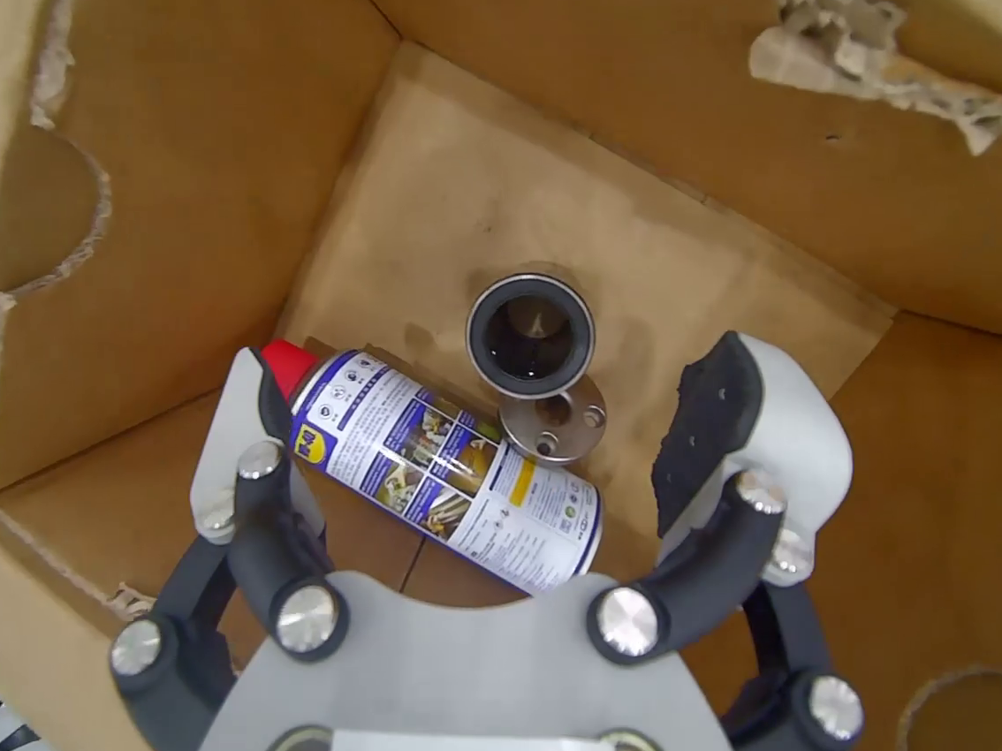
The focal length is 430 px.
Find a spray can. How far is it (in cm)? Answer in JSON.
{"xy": [444, 470], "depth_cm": 19.4}
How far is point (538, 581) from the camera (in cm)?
19.3
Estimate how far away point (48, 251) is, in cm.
11.6
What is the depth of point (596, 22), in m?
0.107
